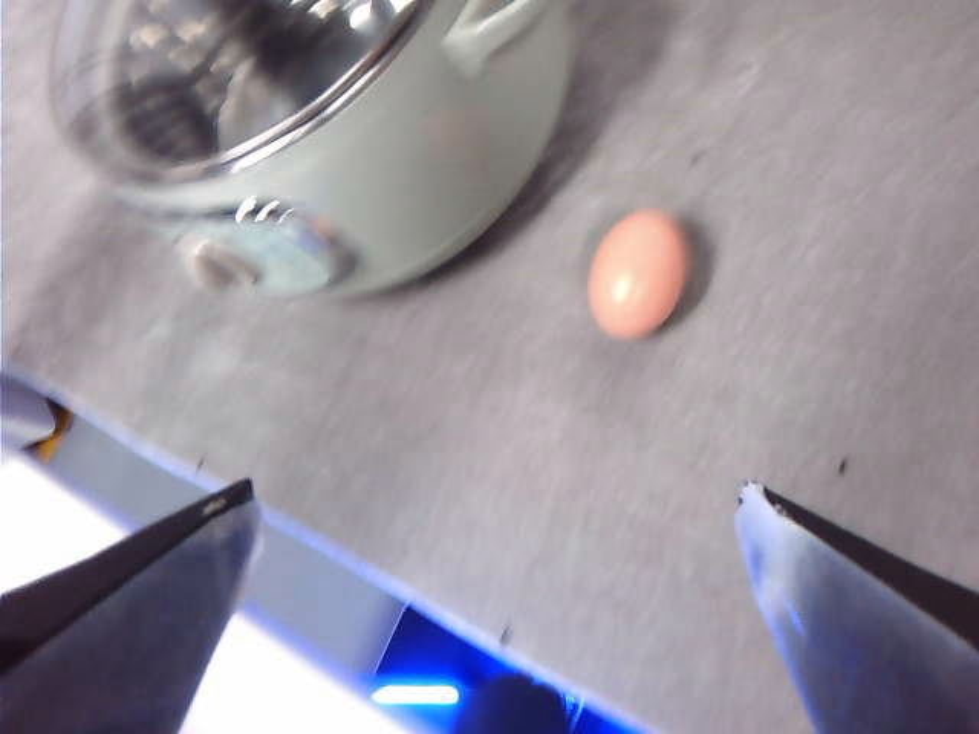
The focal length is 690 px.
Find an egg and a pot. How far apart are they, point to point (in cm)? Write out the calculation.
Egg: pixel (641, 274), depth ≈ 30.6 cm
Pot: pixel (338, 170), depth ≈ 28.8 cm
Difference across the image ≈ 13.6 cm
Depth difference = 30.6 − 28.8 = 1.8 cm
Total distance = √(difference across the image² + depth difference²) = √(13.6² + 1.8²) = 13.7 cm
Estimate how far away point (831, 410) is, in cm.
29.2
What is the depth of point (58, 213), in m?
0.565
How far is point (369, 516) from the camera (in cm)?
36.6
